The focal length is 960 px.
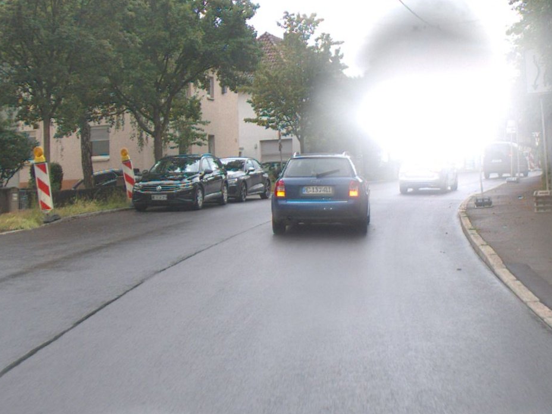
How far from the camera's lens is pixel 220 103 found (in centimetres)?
5122

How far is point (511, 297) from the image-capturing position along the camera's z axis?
966 cm

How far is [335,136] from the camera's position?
57.1 metres

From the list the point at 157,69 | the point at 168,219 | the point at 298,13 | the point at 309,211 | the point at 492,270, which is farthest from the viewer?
the point at 298,13

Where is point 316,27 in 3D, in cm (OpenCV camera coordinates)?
(206, -869, 4819)

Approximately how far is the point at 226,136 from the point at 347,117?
9943mm

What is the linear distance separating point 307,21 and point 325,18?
1721 mm

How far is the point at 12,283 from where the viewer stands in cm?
1130

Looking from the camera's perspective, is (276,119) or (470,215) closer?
(470,215)

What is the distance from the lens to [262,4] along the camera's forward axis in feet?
110

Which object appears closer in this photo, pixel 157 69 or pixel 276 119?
pixel 157 69

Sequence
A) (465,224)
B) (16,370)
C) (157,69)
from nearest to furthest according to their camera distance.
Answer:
(16,370) < (465,224) < (157,69)

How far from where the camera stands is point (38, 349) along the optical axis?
24.3 ft

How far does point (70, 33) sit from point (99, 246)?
8977 millimetres

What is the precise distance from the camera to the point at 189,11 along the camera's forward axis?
2991 cm

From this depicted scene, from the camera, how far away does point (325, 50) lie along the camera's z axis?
4902 cm

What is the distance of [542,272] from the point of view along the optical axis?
11023 mm

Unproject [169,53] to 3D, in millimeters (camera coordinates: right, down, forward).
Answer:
(-3506, -4813, 31585)

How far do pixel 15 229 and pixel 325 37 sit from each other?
28890 millimetres

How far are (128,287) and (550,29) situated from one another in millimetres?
11221

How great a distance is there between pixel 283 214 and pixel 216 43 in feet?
53.4

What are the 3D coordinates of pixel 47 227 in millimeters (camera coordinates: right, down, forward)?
(-4797, 400, 20577)

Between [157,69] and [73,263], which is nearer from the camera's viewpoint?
[73,263]
